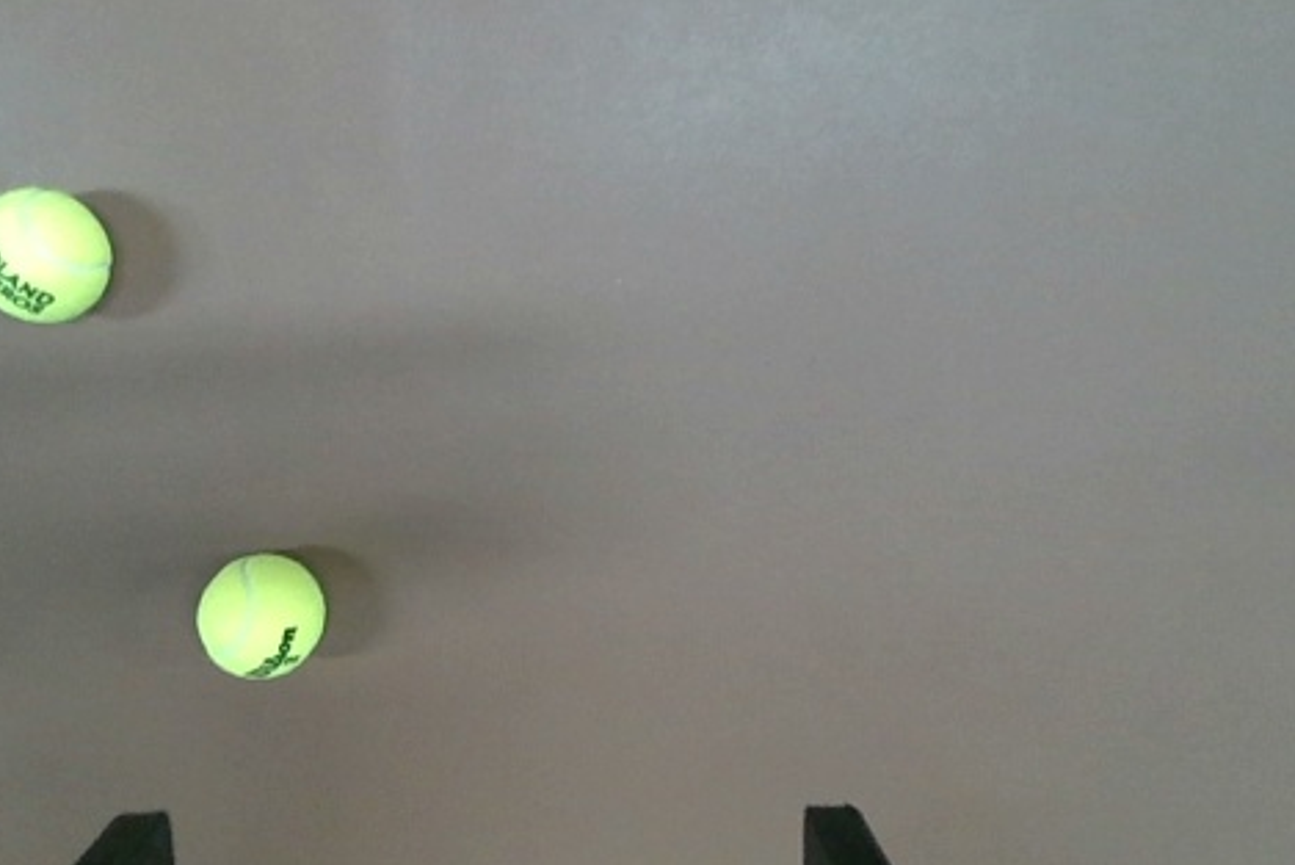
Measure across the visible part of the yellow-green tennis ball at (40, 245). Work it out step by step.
Actual size ≈ 6.6 cm
Endpoints: (40, 189), (40, 321)
Apparent size = 321 − 189 = 132 px
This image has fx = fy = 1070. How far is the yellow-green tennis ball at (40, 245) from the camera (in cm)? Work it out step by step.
Depth = focal length × actual size ÷ apparent size = 1070 × 6.6 ÷ 132 = 53.5 cm
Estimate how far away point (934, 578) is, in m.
0.614
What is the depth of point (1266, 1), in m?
0.535
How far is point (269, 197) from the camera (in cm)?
57.0
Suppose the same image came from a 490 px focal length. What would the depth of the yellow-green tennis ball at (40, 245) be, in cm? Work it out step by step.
Depth = focal length × actual size ÷ apparent size = 490 × 6.6 ÷ 132 = 24.5 cm
